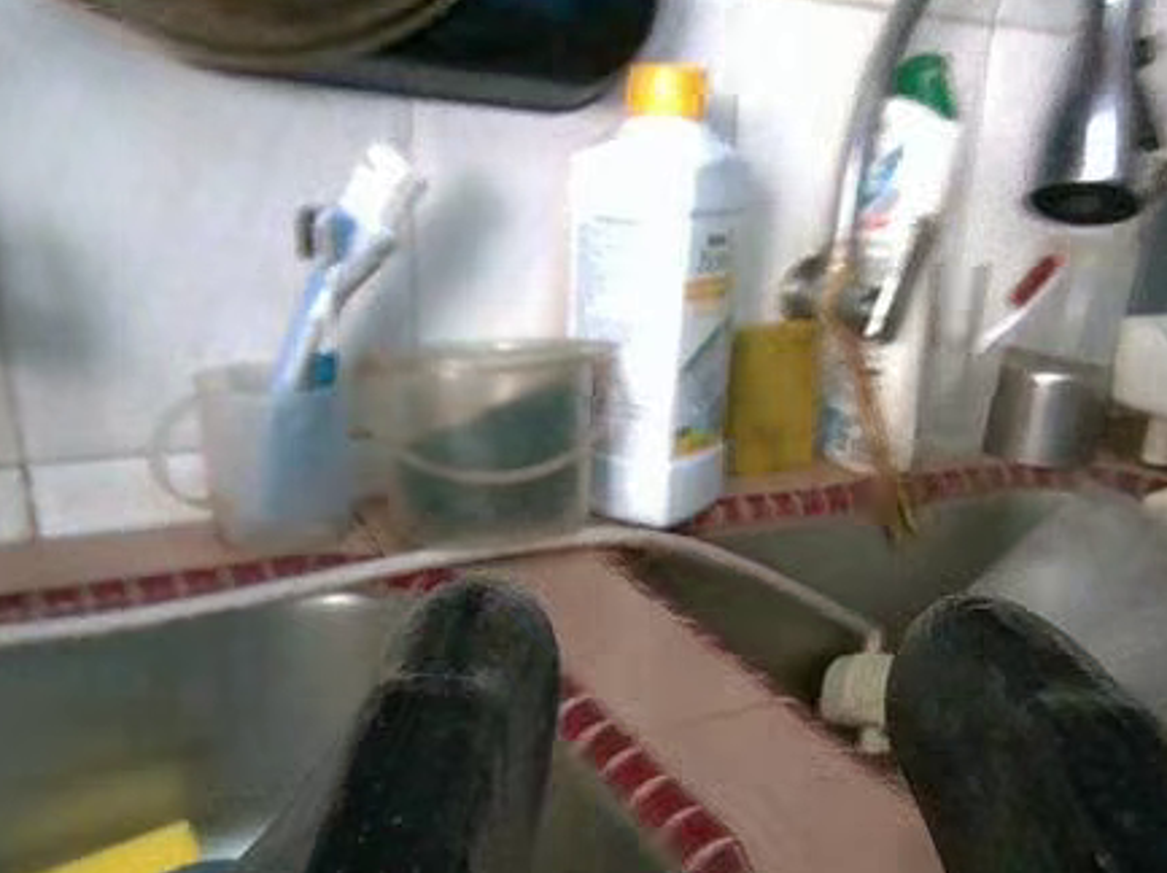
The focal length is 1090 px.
I'm about to grab the cup at pixel (276, 445). How wide is it in m? A rough figure will do. Return JSON. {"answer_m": 0.10}
